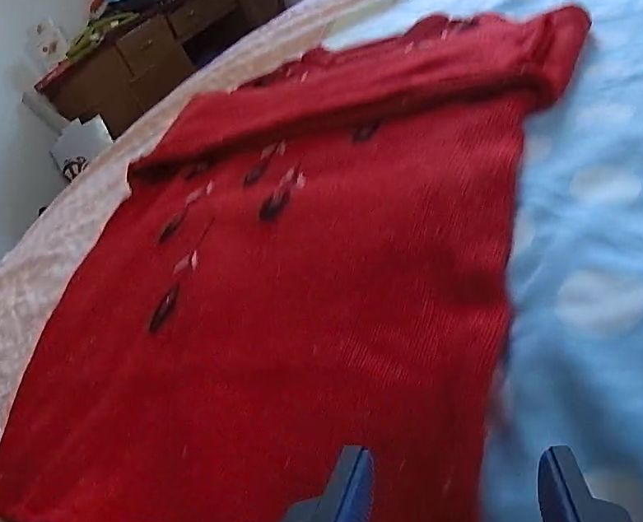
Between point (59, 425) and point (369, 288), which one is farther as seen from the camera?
point (59, 425)

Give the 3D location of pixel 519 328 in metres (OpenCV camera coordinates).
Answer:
(0.065, 0.022, 0.157)

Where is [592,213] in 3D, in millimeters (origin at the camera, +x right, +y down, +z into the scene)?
(107, -22, 183)

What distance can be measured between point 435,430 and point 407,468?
0.015 meters

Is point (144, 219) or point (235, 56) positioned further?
point (235, 56)

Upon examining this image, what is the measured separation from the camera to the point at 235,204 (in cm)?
32.3

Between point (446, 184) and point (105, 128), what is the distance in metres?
2.044

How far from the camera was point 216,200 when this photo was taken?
0.344 m

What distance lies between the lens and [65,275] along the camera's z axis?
417mm

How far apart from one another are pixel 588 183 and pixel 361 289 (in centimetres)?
11.0

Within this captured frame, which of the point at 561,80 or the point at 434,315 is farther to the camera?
the point at 561,80

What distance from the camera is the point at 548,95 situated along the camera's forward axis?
262 mm

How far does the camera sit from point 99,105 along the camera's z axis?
190.4 centimetres

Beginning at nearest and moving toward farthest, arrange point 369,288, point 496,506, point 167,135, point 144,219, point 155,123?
point 496,506
point 369,288
point 144,219
point 167,135
point 155,123

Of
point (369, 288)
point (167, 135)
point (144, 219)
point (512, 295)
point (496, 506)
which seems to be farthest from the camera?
point (167, 135)

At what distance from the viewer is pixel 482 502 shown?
127mm

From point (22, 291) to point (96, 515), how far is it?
335mm

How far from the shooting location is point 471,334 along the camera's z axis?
0.534 ft

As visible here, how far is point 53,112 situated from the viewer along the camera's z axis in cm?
197.4

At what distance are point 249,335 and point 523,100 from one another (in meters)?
0.196

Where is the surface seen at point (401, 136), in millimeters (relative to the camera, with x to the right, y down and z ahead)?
(44, -73, 289)

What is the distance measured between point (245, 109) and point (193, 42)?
79.02 inches

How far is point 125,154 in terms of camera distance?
1.962ft
